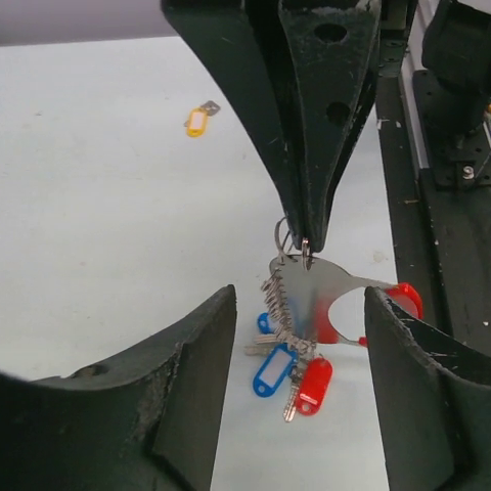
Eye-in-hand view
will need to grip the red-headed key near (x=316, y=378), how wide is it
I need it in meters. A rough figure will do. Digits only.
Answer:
0.02
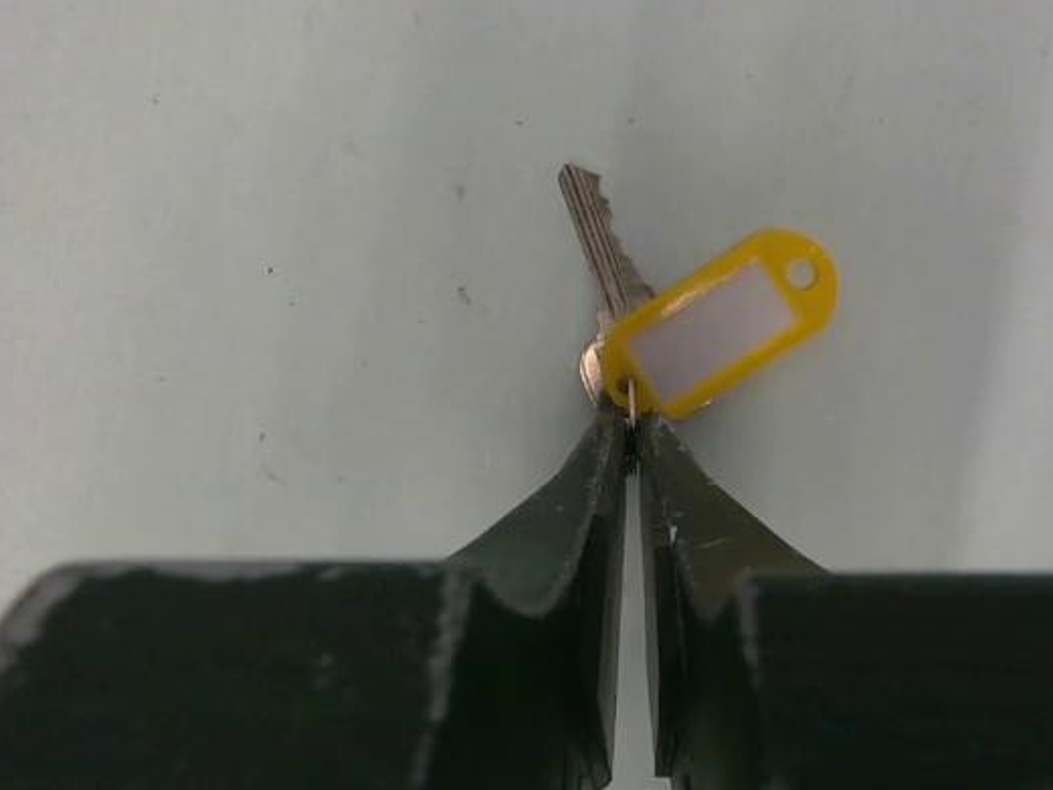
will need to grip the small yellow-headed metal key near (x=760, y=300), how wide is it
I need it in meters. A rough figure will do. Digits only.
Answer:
0.02
